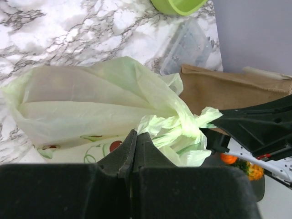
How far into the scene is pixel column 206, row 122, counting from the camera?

roughly 259 mm

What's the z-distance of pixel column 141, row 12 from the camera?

roughly 457 mm

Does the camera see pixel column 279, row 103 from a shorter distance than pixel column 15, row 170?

no

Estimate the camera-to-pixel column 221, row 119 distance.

roughly 256 mm

